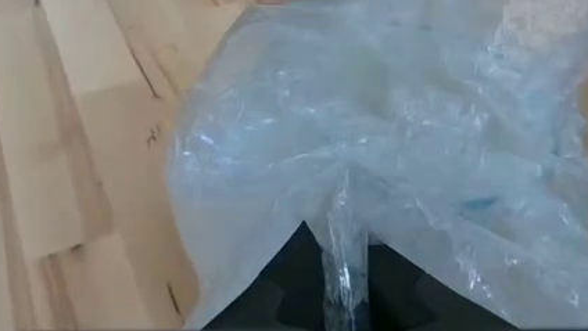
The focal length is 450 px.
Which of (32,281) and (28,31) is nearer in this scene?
(32,281)

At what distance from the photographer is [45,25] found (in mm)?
314

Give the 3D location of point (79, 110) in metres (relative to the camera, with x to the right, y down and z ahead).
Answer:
(-0.130, -0.034, 0.271)

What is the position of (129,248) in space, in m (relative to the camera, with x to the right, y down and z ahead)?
(-0.081, 0.041, 0.221)

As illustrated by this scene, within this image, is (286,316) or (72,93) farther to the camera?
(72,93)

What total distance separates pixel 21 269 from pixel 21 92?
12.2 cm

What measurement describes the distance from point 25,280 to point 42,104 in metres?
0.115

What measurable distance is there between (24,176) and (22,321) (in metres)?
0.081

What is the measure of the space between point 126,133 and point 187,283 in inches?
4.03

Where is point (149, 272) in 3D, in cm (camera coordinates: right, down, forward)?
(-6.9, 5.1, 21.5)

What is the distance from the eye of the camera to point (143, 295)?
0.680ft

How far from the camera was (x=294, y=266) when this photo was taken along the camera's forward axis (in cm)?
7.6

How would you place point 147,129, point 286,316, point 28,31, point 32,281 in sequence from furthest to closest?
point 28,31
point 147,129
point 32,281
point 286,316

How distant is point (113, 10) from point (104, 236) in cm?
19.1

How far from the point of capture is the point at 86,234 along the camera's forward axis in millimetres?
222

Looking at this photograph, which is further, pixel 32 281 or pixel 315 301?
pixel 32 281

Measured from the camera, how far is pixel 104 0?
33.7 cm

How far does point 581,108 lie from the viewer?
12.55 inches

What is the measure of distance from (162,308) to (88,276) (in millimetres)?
40

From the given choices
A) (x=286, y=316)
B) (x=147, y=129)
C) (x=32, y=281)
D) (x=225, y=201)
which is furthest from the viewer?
(x=147, y=129)

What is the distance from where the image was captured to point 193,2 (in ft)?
1.140

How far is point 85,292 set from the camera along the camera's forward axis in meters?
0.206

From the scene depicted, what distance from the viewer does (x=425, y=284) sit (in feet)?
0.230
